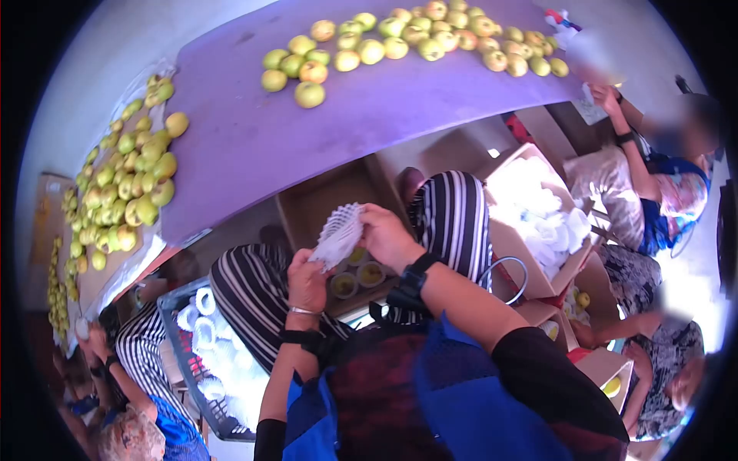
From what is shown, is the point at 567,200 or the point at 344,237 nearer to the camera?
the point at 344,237

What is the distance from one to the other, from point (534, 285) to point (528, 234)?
16.7 cm

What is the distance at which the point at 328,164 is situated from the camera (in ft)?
1.239

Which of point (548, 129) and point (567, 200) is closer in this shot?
point (567, 200)

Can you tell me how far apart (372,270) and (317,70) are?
1.866 ft

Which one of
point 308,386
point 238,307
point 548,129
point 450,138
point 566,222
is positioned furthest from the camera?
point 450,138

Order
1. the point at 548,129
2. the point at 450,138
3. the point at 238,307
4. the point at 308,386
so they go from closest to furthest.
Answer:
the point at 308,386 < the point at 238,307 < the point at 548,129 < the point at 450,138

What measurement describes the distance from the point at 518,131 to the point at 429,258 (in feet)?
2.868

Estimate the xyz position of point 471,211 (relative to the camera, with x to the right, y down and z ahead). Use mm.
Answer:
(149, -43, 350)

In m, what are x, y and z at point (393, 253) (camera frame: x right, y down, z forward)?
(0.026, 0.022, 0.354)

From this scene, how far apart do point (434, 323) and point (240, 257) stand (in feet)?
1.103

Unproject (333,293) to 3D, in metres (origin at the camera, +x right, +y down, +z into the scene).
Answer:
(-0.131, 0.170, 0.706)

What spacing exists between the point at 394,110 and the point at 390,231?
23.5 centimetres

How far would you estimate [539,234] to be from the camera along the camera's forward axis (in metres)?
0.604

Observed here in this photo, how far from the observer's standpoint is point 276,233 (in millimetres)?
716

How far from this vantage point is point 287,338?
0.341 metres

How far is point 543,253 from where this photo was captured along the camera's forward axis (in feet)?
1.980

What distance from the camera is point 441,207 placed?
36.8cm

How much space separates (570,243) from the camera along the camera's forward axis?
56.5 cm

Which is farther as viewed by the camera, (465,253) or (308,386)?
(465,253)

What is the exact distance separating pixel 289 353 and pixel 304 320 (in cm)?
5.7

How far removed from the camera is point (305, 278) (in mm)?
348

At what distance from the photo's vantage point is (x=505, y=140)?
879 mm
